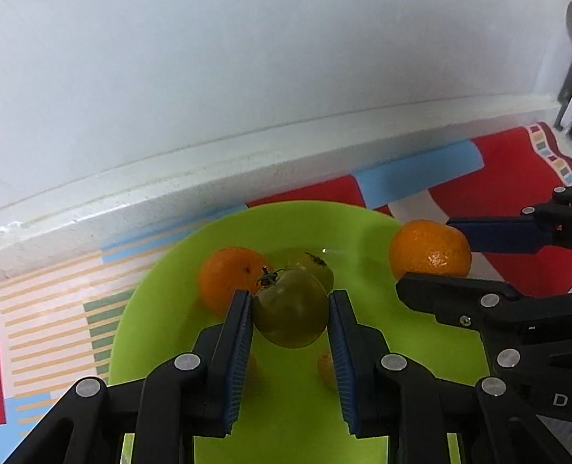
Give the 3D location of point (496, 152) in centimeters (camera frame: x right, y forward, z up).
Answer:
(22.5, 30.0, 8.3)

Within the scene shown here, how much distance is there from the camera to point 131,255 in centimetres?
19.8

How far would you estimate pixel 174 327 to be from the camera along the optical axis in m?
0.168

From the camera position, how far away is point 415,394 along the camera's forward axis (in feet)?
0.206

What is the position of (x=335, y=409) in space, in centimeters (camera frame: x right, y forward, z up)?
(2.5, 15.2, -9.1)

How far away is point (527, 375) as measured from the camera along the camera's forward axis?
0.063 metres

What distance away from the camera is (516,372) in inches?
2.60

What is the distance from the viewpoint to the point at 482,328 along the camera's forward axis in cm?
9.3

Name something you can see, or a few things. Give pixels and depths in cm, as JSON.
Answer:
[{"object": "green tomato", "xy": [291, 308], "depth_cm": 10.5}, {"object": "white tiled wall", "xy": [212, 36], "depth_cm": 15.2}, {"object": "lime green plate", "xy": [294, 455], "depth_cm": 13.6}]

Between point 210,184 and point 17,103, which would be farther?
point 210,184

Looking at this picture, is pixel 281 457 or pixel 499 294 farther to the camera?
pixel 281 457

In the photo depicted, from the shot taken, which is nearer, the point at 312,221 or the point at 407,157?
the point at 312,221

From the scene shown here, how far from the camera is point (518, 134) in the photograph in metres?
0.325

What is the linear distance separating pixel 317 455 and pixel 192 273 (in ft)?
0.396

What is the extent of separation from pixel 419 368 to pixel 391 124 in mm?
223

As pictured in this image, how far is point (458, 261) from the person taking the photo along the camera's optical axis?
13.2cm

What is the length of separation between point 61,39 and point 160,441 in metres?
0.168

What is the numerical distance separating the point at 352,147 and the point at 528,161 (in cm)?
24.0
